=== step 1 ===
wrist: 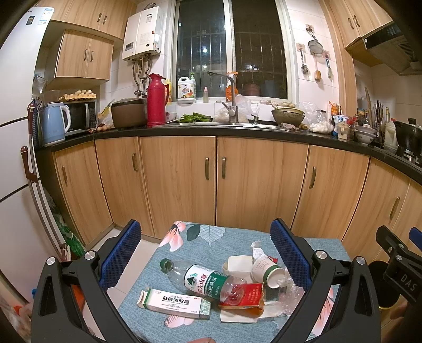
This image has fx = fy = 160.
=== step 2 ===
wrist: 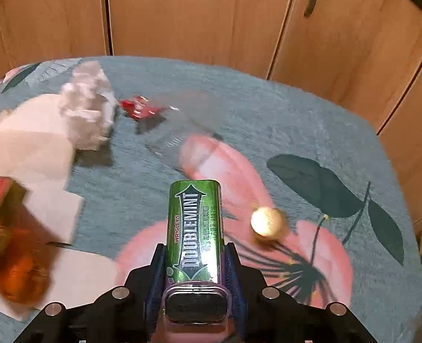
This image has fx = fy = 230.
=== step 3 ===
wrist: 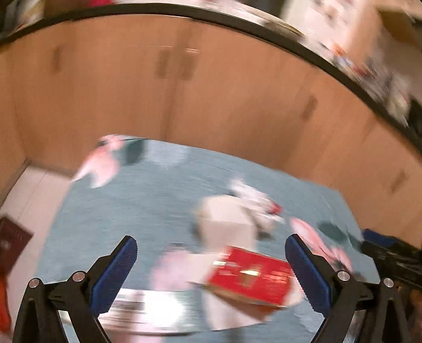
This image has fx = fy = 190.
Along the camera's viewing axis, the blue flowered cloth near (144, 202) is 218 millimeters out.
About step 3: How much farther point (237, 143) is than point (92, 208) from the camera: 500 millimeters.
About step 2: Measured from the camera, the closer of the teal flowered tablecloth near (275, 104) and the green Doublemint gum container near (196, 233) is the green Doublemint gum container.
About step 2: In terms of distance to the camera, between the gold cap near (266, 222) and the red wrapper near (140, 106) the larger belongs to the red wrapper.
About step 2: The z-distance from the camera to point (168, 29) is 455 millimeters.
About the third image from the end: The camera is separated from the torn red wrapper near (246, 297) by 265 millimeters.
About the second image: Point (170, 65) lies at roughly 229 millimeters from the camera.
